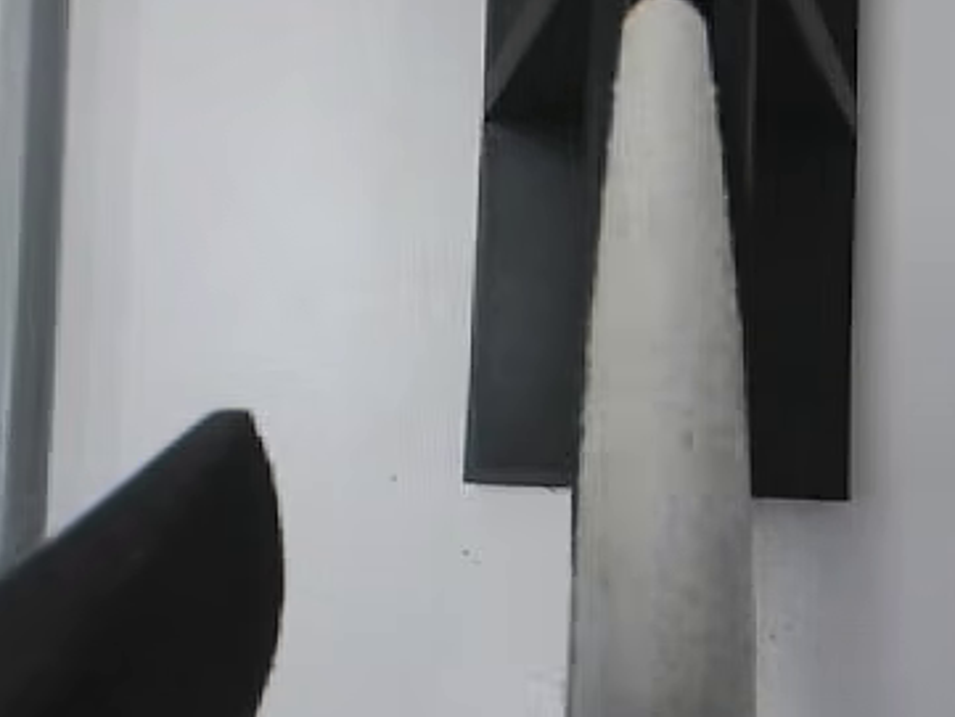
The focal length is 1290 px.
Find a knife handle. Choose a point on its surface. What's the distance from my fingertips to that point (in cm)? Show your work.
Where the fingertips would meet: pixel (643, 506), depth ≈ 12.1 cm
Knife handle: pixel (657, 496), depth ≈ 12.9 cm
Forward = object depth - fingertip depth = 12.9 - 12.1 = 0.8 cm
Right of the fingertips ≈ 0.1 cm
Down from the fingertips ≈ 0.1 cm
Straight-line distance = sqrt(forward^2 + right^2 + down^2) = sqrt(0.8^2 + 0.1^2 + 0.1^2) = 0.8 cm
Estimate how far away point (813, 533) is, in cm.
26.6
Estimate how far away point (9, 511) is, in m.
0.26
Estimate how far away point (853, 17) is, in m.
0.27
